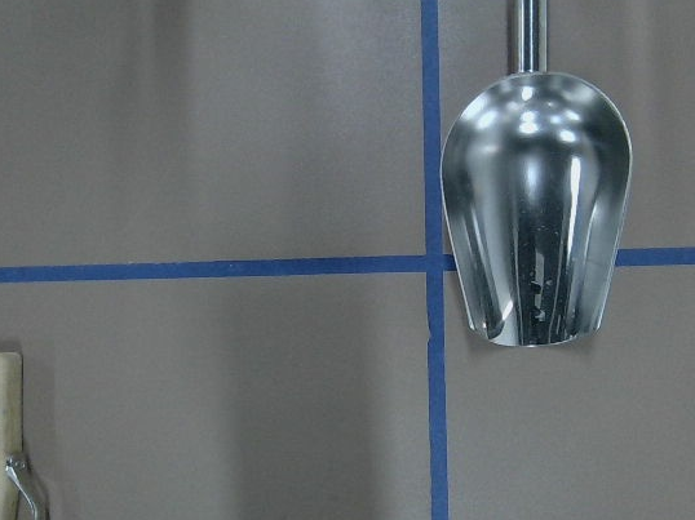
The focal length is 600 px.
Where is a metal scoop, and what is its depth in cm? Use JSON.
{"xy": [536, 223], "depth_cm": 31.1}
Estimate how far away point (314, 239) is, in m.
0.360
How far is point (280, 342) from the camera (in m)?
0.360
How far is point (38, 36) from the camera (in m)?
0.384
